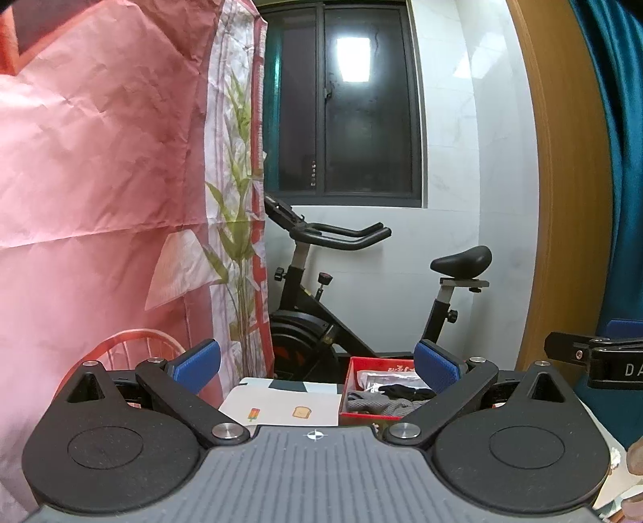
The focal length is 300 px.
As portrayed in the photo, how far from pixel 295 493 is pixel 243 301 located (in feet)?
2.66

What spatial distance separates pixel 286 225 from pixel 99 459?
3.339 feet

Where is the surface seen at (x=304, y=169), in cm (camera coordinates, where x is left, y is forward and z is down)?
(6.3, 152.1, -52.6)

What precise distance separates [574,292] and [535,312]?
0.16 m

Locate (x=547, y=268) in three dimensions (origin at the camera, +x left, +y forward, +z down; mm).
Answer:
(-677, 692, -5)

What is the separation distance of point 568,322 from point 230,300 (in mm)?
1036

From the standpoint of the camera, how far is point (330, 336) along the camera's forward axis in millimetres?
1146

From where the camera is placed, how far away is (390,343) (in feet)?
4.68

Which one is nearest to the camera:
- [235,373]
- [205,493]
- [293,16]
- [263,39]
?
[205,493]

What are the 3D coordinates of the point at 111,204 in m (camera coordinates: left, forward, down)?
(0.279, 0.334, -0.089)

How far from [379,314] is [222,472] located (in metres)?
1.41

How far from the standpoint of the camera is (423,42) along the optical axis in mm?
1118

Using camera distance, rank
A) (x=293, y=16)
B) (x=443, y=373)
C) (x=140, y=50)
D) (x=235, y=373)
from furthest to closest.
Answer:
(x=293, y=16), (x=235, y=373), (x=140, y=50), (x=443, y=373)

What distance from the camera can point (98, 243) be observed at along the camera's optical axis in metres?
0.31

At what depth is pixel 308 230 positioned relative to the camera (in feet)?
3.23

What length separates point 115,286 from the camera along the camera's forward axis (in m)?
0.35

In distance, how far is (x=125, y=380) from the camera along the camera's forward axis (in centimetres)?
7.8

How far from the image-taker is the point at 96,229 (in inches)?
12.16

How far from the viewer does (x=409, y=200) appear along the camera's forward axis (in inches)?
53.81

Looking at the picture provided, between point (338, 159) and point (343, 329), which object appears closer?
point (343, 329)

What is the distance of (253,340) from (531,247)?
94.0cm

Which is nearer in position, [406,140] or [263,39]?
[263,39]

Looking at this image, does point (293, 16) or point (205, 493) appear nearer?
point (205, 493)
